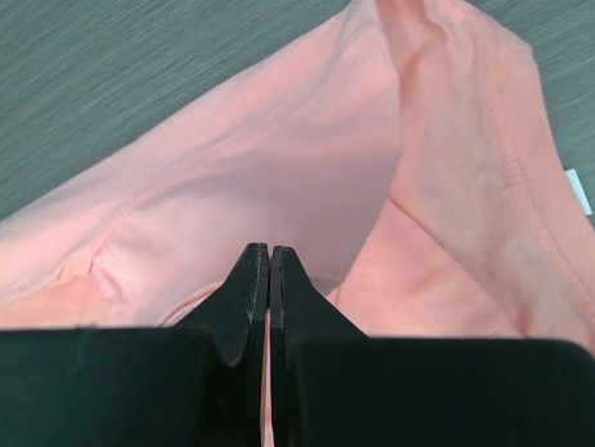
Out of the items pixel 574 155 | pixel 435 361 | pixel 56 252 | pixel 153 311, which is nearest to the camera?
pixel 435 361

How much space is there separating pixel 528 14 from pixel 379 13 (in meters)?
0.077

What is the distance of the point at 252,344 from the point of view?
3.11 inches

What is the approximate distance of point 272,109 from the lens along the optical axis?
0.305m

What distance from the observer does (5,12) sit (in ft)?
1.243

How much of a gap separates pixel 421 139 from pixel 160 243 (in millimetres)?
173

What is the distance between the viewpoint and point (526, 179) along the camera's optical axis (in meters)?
0.265

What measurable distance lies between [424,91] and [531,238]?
9.6 centimetres

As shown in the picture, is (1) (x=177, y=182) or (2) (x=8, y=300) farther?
(2) (x=8, y=300)

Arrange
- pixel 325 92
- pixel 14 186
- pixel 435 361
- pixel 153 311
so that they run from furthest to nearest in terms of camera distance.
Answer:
pixel 14 186
pixel 153 311
pixel 325 92
pixel 435 361

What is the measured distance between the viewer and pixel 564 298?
0.266 metres

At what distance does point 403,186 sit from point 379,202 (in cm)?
1.6

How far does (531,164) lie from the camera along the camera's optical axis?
0.264 m

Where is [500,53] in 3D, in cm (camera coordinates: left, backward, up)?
(-10.5, -26.2, 8.8)

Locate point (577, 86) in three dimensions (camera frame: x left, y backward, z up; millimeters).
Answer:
(-142, -259, 70)

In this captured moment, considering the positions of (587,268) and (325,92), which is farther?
(325,92)

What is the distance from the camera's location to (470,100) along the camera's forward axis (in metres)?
0.269

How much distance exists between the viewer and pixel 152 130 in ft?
1.105

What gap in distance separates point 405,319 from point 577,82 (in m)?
0.153

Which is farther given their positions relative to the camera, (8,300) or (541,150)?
(8,300)

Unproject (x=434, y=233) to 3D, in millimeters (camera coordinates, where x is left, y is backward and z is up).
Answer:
(-76, -285, -5)

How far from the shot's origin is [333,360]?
35mm

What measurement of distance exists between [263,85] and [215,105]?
3.5 cm
